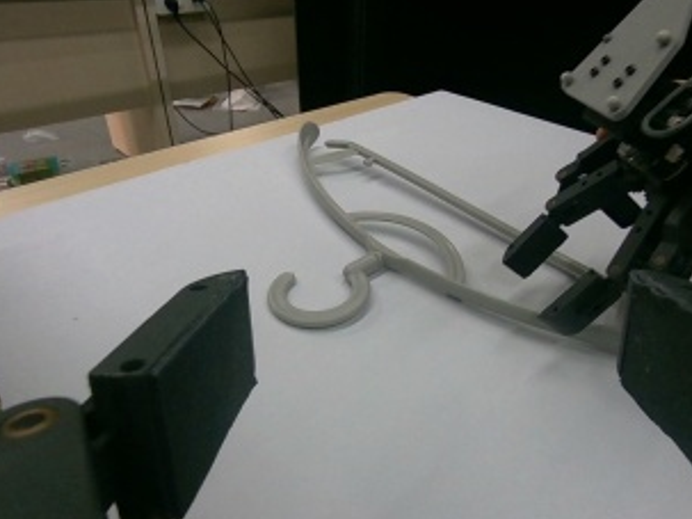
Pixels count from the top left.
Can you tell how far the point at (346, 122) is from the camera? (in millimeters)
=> Roughly 599 millimeters.
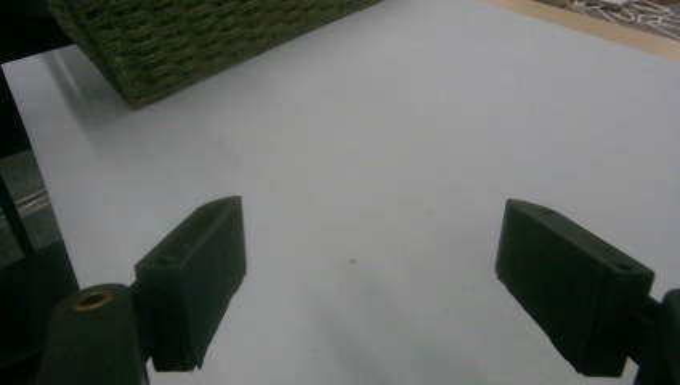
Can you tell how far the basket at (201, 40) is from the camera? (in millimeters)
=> Roughly 331 millimeters.
